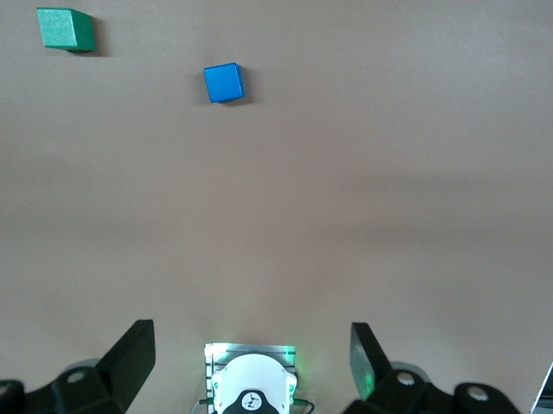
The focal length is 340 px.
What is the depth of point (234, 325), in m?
0.699
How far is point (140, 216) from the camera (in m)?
0.615
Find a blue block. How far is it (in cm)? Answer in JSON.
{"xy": [223, 78], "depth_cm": 49.2}
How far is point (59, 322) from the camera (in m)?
0.696
